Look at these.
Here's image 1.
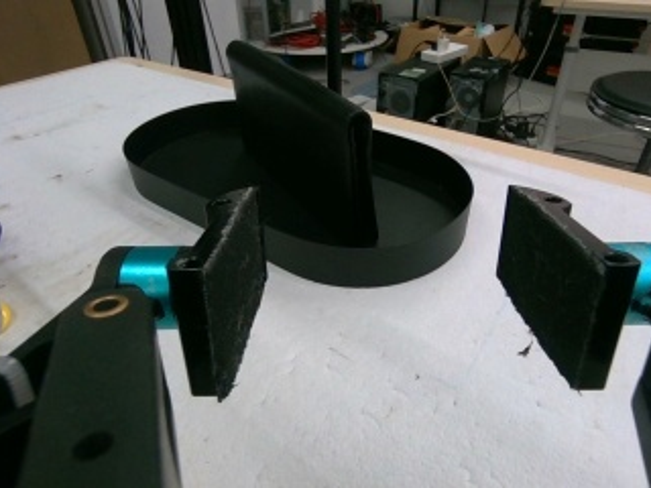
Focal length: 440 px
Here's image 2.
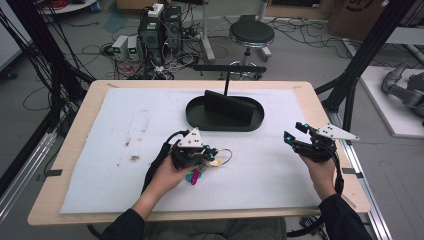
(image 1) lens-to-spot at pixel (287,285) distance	26.7 cm
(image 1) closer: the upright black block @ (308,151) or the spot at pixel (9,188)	the upright black block @ (308,151)
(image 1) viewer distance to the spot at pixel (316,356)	22.3 cm
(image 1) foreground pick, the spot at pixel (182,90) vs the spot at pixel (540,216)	the spot at pixel (540,216)
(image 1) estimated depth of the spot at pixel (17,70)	171.4 cm
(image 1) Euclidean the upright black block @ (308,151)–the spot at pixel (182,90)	36.0 cm
